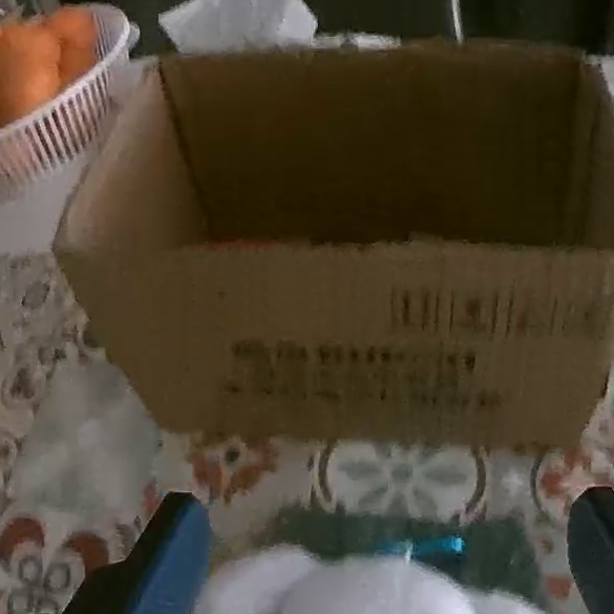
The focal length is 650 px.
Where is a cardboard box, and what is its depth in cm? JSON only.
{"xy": [443, 263], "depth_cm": 22.0}
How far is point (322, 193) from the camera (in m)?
0.383
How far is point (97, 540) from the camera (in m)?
0.313
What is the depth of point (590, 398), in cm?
28.2
